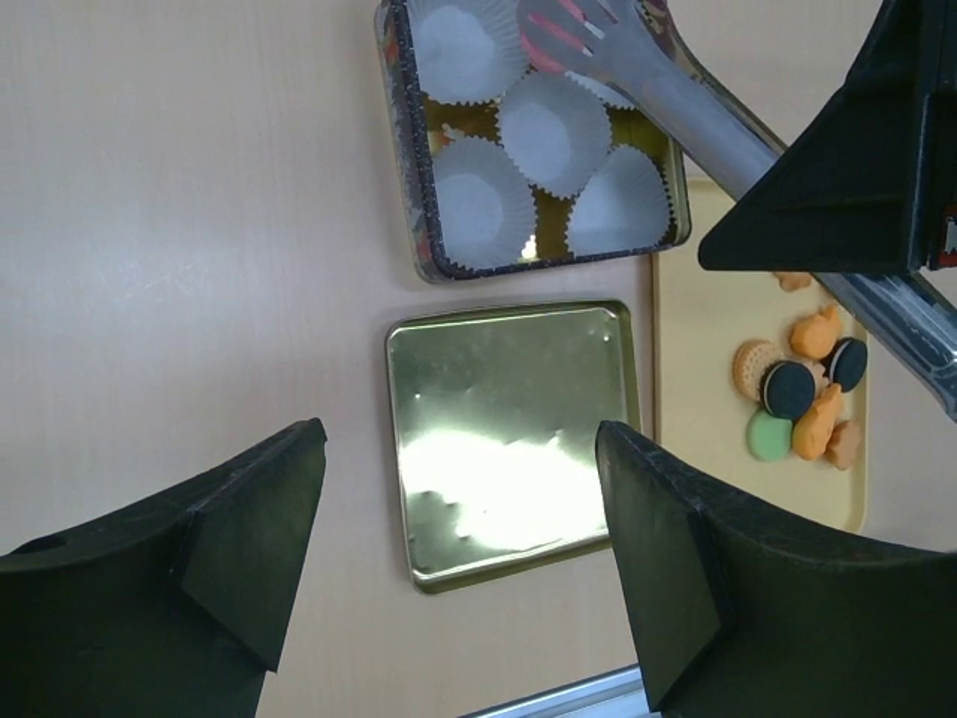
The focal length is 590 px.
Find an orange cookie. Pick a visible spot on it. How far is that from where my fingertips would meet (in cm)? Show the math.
Where the fingertips would meet: pixel (459, 431), depth ≈ 14.9 cm
Orange cookie: pixel (758, 355), depth ≈ 45.2 cm
Ahead = object depth - fingertip depth = 45.2 - 14.9 = 30.3 cm
Right of the fingertips ≈ 22.0 cm
Down from the fingertips ≈ -2.6 cm
Total distance = sqrt(ahead^2 + right^2 + down^2) = sqrt(30.3^2 + 22.0^2 + (-2.6)^2) = 37.5 cm
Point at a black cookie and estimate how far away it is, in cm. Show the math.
Pixel: (788, 388)
Edge pixels: (788, 361), (788, 419)
Span in the image = 419 - 361 = 58 px
Real span ≈ 4.5 cm
Distance = focal length * real span / span in the image = 590 * 4.5 / 58 = 45.8 cm
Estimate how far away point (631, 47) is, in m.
0.250
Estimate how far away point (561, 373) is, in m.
0.402
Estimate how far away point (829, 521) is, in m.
0.506
